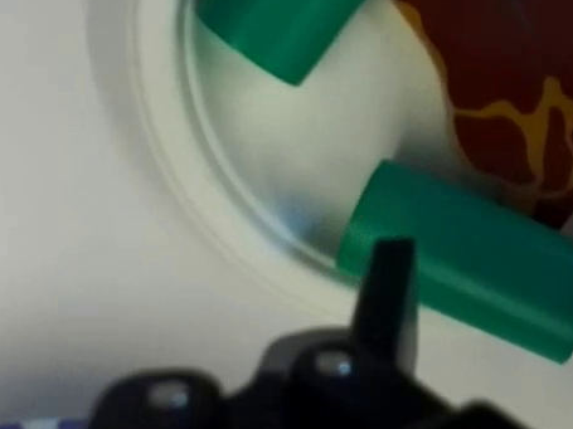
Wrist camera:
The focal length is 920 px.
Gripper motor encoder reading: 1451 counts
- Find the depth of the spot at pixel 59,296.
- 24.1 centimetres
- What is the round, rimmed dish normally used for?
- A dish like this is normally used for holding food or small items.
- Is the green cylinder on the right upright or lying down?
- It is lying on its side.
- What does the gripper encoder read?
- 1451 counts
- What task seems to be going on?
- The gripper seems to be picking up or placing green cylinders at a round dish.
- Which is the more distant of the spot at pixel 296,53 and the spot at pixel 228,378?
- the spot at pixel 228,378
- Guess how far the white bowl at 173,115 is from the lens.
- 21.7 centimetres
